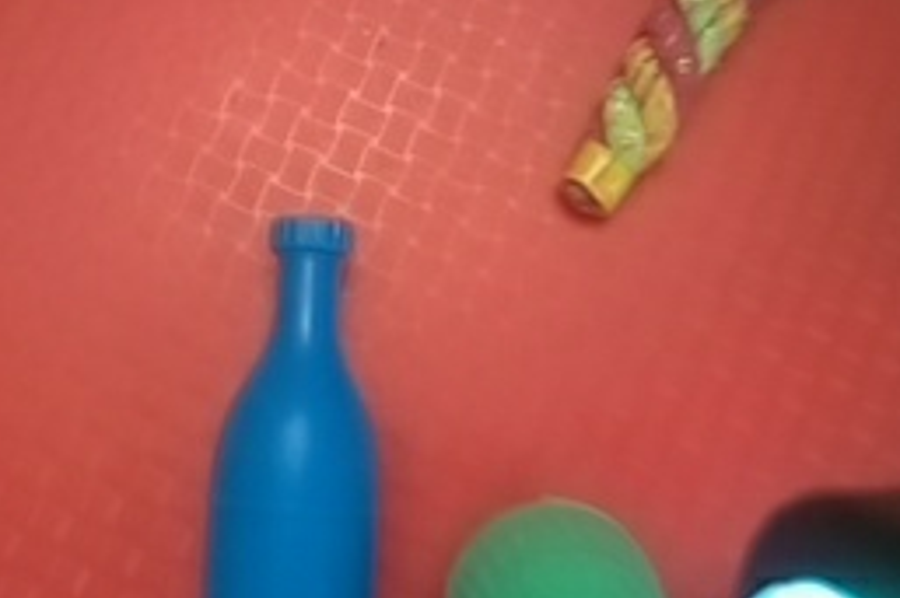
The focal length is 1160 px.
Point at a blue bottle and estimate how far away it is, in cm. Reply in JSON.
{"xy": [299, 463], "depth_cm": 21.8}
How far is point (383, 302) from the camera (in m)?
0.250
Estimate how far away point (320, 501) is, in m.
0.216
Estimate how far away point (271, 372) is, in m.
0.226
